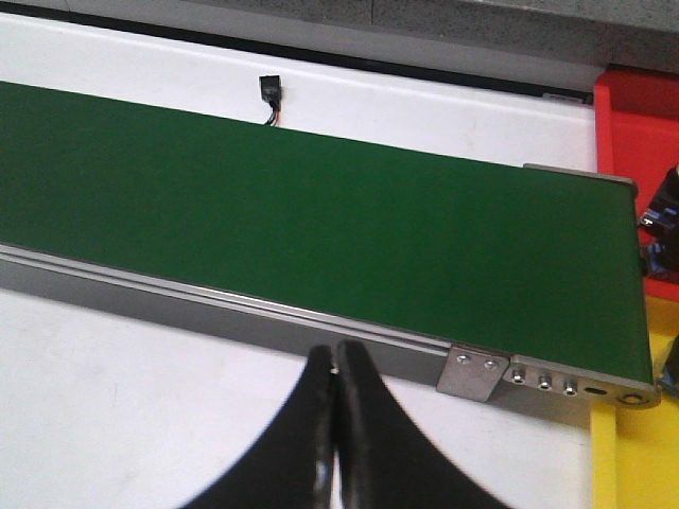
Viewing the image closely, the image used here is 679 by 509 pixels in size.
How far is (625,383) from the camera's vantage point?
0.283m

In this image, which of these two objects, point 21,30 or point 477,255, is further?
point 21,30

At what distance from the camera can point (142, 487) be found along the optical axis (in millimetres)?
321

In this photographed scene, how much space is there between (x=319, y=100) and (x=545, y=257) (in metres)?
0.289

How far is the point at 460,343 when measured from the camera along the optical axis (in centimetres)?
29.9

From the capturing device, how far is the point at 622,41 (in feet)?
1.460

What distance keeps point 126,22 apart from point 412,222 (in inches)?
17.75

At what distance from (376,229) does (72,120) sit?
257 millimetres

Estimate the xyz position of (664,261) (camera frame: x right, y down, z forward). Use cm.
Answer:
(23.5, 1.4, 37.8)

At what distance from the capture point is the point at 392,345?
315mm

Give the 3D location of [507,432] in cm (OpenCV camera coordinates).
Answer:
(10.9, 12.1, 33.6)

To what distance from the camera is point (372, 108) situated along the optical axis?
51.9 cm

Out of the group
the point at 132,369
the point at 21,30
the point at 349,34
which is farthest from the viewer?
the point at 21,30

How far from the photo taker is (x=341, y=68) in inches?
21.85

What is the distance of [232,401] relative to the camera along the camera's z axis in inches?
13.81

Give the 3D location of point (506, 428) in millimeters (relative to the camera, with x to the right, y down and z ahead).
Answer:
(109, 120, 337)

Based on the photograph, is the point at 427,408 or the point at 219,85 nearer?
the point at 427,408

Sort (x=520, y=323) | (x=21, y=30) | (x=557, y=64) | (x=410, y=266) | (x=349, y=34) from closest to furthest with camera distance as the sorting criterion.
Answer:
(x=520, y=323), (x=410, y=266), (x=557, y=64), (x=349, y=34), (x=21, y=30)

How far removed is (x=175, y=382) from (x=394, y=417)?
1.010ft

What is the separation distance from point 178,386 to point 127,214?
12.2cm

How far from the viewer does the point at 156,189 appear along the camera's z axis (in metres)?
0.369

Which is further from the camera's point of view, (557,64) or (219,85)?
(219,85)

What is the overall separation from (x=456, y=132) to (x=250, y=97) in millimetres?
209
